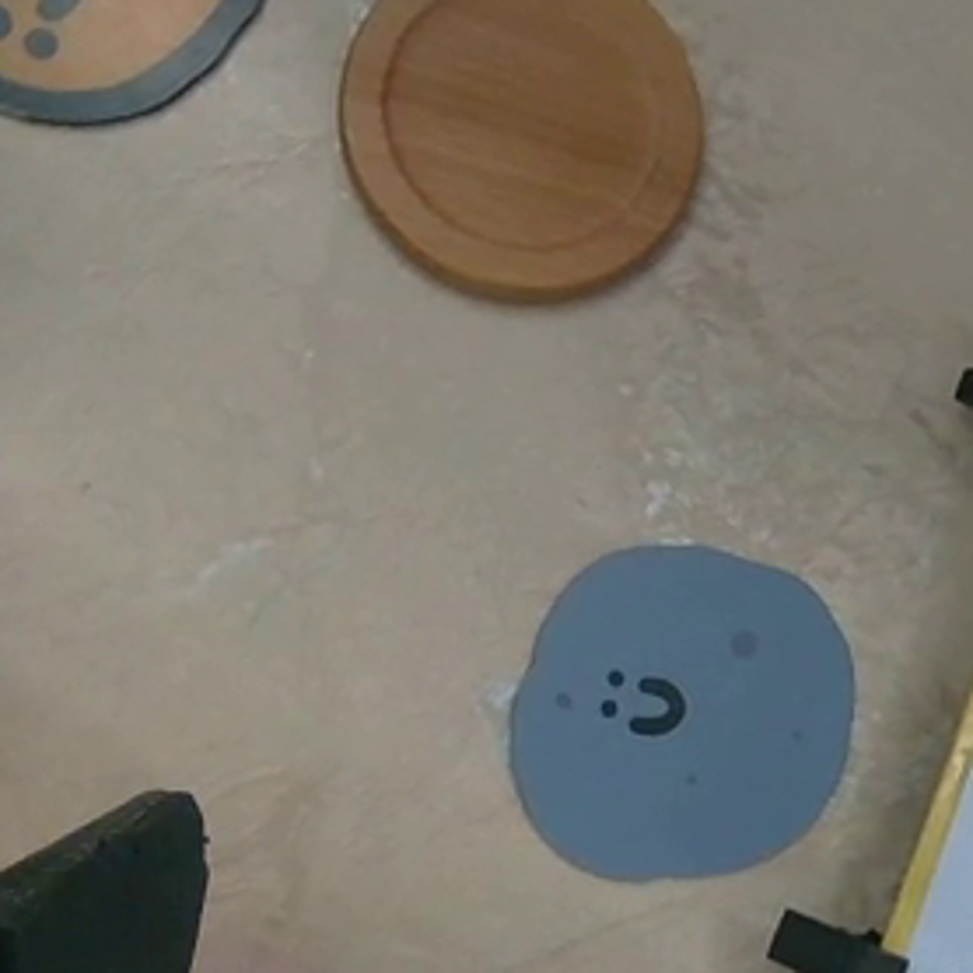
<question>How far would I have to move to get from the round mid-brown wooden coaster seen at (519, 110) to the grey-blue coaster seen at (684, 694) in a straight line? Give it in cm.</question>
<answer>Roughly 15.0 cm in a straight line.</answer>
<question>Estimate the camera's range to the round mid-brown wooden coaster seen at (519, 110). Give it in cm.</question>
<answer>Looks like 34.0 cm.</answer>
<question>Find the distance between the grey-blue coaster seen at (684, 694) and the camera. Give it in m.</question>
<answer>Roughly 0.342 m.</answer>
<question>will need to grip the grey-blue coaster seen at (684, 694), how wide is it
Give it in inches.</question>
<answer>Around 3.4 in, I'd say.</answer>
